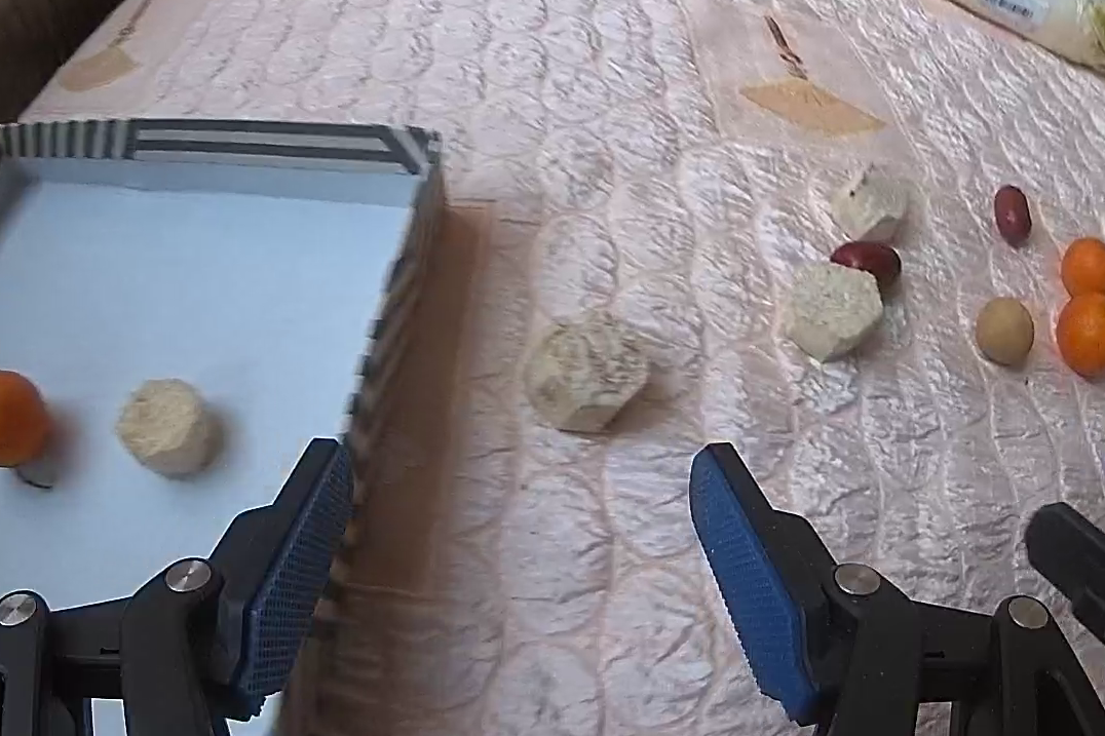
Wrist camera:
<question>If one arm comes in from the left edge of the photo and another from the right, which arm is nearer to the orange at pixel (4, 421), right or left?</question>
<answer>left</answer>
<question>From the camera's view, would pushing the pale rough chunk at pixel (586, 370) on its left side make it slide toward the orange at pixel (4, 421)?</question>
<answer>no</answer>
